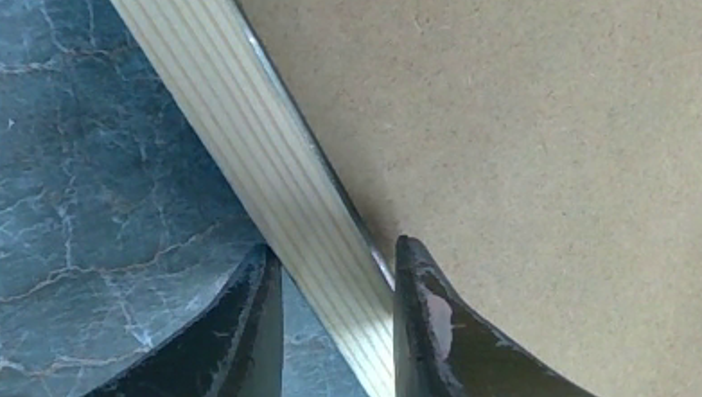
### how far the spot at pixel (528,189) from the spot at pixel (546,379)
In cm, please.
9

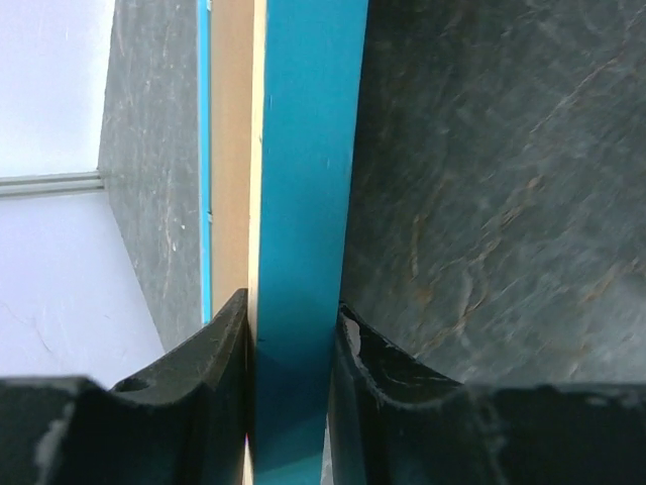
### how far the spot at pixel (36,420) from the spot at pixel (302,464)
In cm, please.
10

